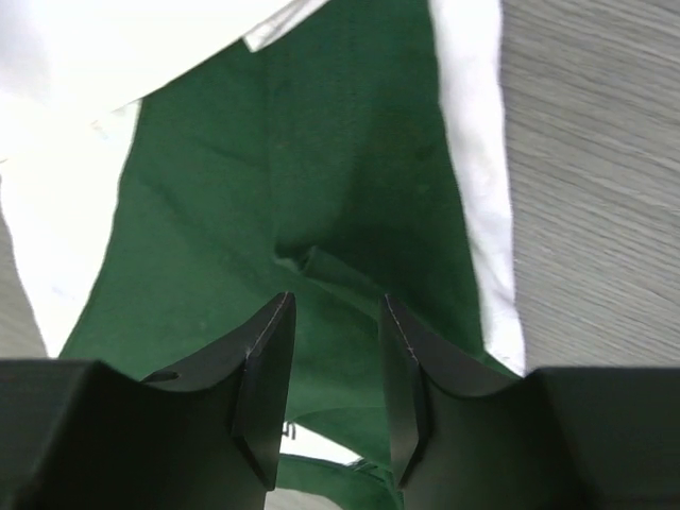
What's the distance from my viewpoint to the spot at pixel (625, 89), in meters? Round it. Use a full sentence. Measured from the camera, the spot at pixel (625, 89) is 0.15 m away.
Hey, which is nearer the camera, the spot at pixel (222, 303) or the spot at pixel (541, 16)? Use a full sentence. Weighing the spot at pixel (222, 303) against the spot at pixel (541, 16) for camera distance, the nearer is the spot at pixel (541, 16).
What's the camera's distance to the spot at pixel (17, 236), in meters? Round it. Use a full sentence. The camera sees the spot at pixel (17, 236) at a depth of 0.22 m.
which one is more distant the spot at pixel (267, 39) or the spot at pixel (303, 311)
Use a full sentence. Of the pair the spot at pixel (267, 39) and the spot at pixel (303, 311), the one farther out is the spot at pixel (303, 311).
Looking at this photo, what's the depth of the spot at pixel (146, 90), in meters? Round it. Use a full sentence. Looking through the camera, the spot at pixel (146, 90) is about 0.17 m away.
